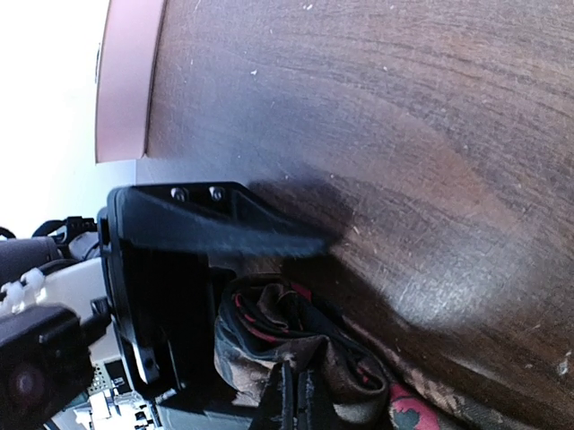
Between the roll at pixel (269, 331) and the surface at (54, 168), the one closer to the camera is the roll at pixel (269, 331).
Of the surface at (200, 211) and the surface at (262, 266), the one nearer the lens is the surface at (200, 211).
From the surface at (54, 168) to the roll at pixel (269, 331) it is 26.8 inches.
Measured from the camera, the surface at (402, 368) is 3.2 inches away.
Of the surface at (241, 39) and the surface at (119, 197), the camera is closer to the surface at (119, 197).
Measured from the camera, the surface at (439, 294) is 2.8 inches away.
